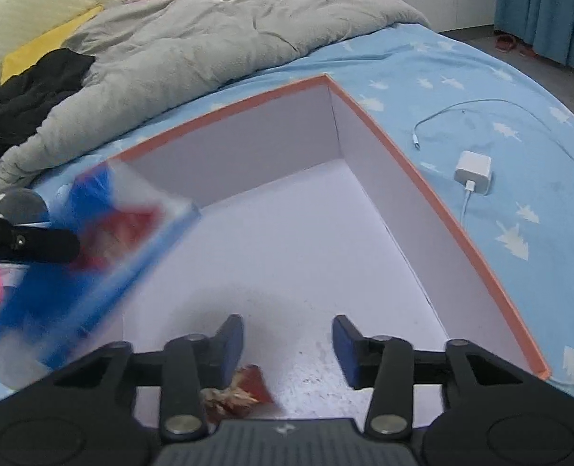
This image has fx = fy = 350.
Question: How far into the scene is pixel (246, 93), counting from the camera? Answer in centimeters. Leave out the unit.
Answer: 56.0

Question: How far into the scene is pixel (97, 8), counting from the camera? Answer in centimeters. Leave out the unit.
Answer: 129.1

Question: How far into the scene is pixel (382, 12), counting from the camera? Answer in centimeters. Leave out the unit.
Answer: 66.3

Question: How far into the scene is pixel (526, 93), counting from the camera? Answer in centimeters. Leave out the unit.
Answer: 43.8

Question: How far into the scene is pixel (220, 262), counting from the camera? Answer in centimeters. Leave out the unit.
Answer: 37.1

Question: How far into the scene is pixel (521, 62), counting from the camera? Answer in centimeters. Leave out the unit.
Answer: 144.6

